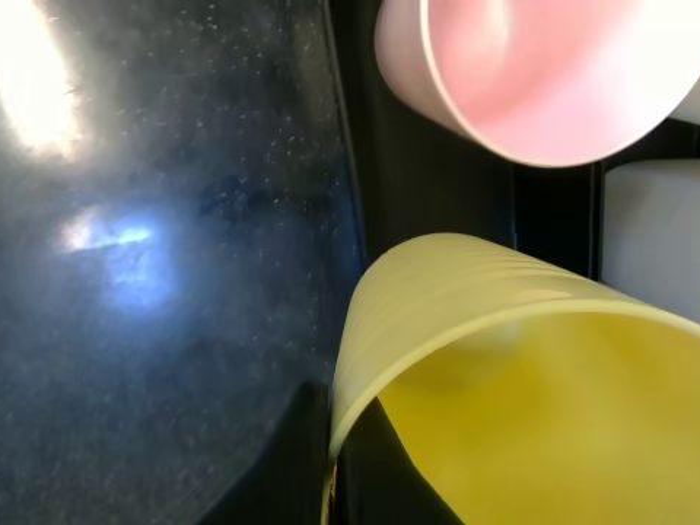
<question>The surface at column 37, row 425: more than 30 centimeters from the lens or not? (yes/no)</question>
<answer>No.</answer>
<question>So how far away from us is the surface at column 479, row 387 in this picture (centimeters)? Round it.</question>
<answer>Maybe 15 centimeters.</answer>
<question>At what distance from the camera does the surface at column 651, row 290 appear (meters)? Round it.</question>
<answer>Estimated at 0.17 meters.</answer>
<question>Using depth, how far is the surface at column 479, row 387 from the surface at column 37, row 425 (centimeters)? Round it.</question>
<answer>I'd say 19 centimeters.</answer>
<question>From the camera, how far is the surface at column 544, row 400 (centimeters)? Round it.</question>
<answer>Estimated at 14 centimeters.</answer>
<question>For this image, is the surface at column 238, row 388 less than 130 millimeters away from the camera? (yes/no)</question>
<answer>No.</answer>
